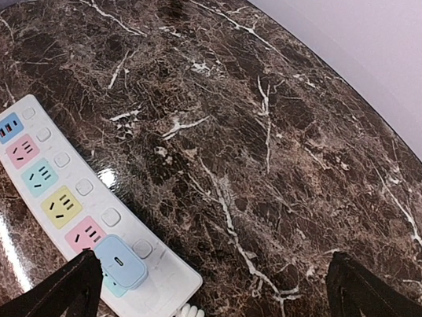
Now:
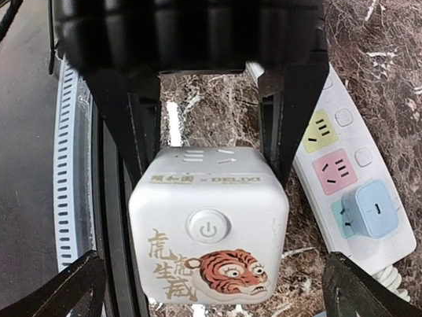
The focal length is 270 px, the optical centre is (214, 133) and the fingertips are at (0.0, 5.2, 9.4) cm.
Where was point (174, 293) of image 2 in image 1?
out of view
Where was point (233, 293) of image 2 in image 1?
out of view
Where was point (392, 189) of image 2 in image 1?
[150, 237]
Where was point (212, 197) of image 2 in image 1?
out of view
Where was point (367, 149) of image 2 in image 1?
[112, 208]
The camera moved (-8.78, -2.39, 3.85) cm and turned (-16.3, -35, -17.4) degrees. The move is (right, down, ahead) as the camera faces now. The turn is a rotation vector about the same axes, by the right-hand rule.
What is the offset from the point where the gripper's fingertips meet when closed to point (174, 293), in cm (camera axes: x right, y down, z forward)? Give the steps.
Match in image 1: out of view, so can't triangulate
Estimated depth ≈ 9.5 cm
Right of the camera ≈ -1.6 cm
Down from the camera ≈ 6.4 cm
Offset = (right, down, depth) - fingertips = (-1.6, 6.4, 9.5) - (0.0, 5.2, 9.4) = (-1.6, 1.2, 0.1) cm
Between the fingers? maybe
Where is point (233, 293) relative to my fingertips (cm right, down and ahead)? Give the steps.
Match in image 1: out of view, so can't triangulate
Estimated depth ≈ 9.5 cm
Right of the camera ≈ 0.7 cm
Down from the camera ≈ 6.4 cm
Offset = (right, down, depth) - fingertips = (0.7, 6.4, 9.5) - (0.0, 5.2, 9.4) = (0.7, 1.2, 0.1) cm
Between the fingers? maybe
